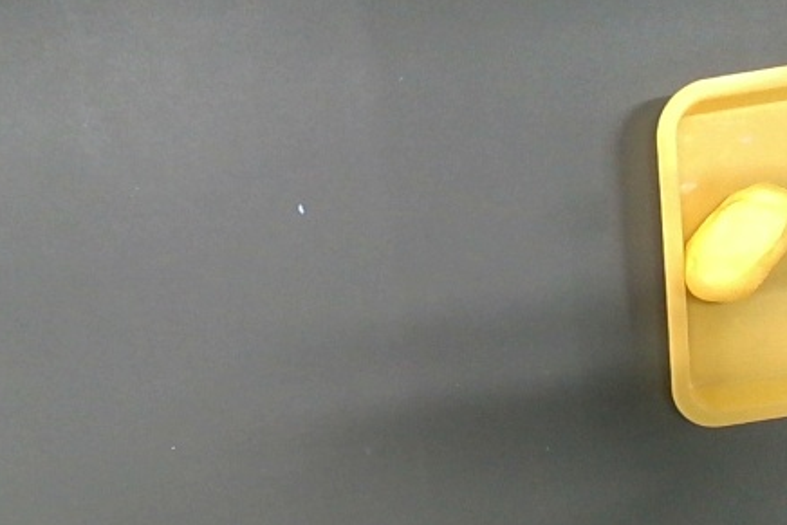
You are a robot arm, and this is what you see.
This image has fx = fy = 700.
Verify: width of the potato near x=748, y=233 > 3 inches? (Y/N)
N.
